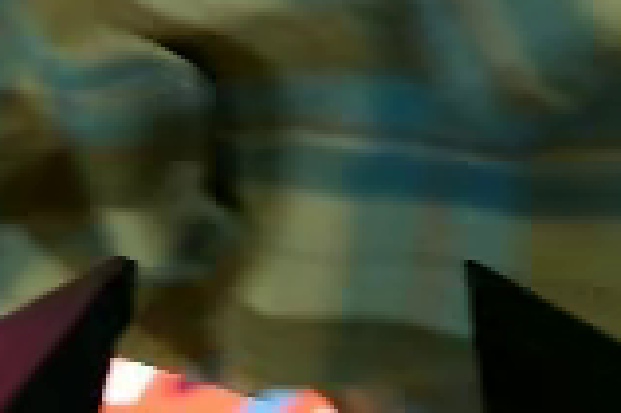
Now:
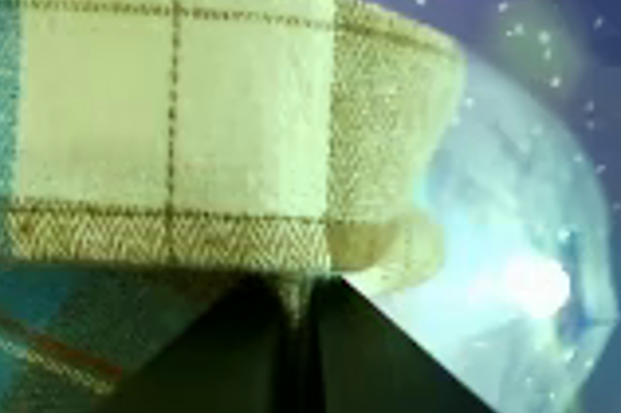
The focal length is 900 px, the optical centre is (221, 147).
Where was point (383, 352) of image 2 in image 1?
on the gripper
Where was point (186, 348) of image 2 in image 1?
on the gripper
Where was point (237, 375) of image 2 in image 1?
on the gripper
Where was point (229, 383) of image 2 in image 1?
on the gripper
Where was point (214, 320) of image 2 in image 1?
on the gripper
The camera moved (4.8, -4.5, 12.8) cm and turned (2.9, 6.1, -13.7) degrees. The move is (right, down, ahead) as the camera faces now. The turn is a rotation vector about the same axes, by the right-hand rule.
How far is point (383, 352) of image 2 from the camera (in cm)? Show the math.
Match in image 1: it moves with the camera, so can't triangulate
Depth by eye ≈ 12.4 cm
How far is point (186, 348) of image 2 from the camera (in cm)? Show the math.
Match in image 1: it moves with the camera, so can't triangulate
Depth by eye ≈ 12.3 cm
